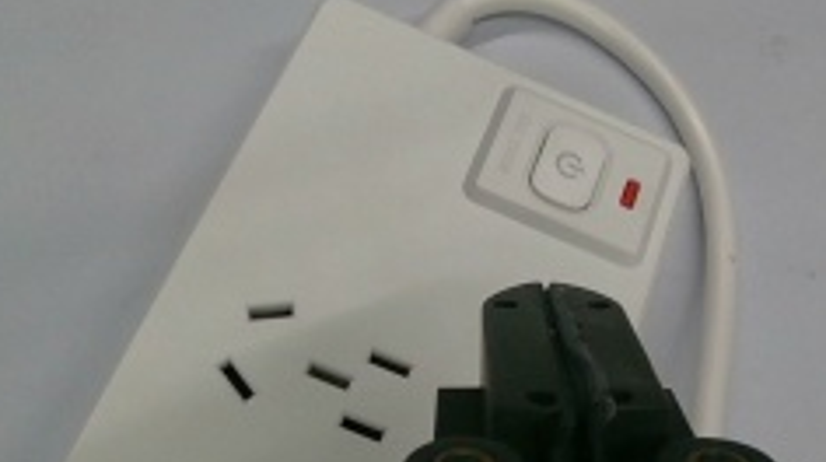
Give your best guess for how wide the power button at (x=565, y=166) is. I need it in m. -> 0.013
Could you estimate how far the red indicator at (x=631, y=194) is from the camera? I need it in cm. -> 15.7
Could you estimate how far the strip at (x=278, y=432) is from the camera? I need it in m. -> 0.132
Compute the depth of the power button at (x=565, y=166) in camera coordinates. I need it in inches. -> 6.1
